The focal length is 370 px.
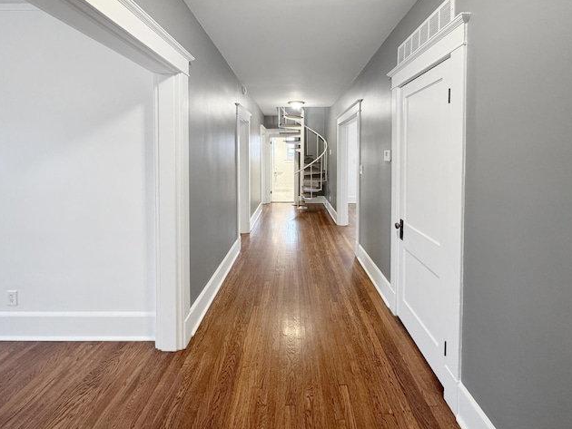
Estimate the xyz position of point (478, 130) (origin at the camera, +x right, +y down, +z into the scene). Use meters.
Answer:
(0.87, -0.38, 1.69)

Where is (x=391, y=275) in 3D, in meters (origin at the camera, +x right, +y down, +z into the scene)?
(0.92, 0.53, 3.25)

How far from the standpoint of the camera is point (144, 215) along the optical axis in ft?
8.71

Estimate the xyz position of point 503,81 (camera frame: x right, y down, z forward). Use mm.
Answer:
(864, -530, 1485)

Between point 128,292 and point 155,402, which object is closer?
point 155,402

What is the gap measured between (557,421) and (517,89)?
1138 mm

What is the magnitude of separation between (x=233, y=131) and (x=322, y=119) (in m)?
5.30

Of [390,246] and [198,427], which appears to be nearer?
[198,427]

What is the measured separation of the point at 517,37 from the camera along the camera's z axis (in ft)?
4.58

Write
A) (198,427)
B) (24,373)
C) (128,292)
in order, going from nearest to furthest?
(198,427) < (24,373) < (128,292)

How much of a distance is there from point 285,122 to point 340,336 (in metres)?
7.93

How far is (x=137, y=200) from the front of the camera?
8.69ft

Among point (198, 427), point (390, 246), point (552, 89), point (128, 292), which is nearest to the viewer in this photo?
point (552, 89)

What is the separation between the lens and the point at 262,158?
30.7 ft

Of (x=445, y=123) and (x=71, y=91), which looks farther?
(x=71, y=91)

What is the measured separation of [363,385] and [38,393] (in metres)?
1.83

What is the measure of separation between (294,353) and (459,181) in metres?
1.54

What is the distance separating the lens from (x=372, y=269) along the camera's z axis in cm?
409

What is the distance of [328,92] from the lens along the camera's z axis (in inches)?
255

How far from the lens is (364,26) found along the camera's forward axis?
3.15 metres

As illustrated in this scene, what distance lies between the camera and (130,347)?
2603 mm

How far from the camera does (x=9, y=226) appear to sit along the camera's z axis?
2.66m

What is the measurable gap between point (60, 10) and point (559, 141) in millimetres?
1840
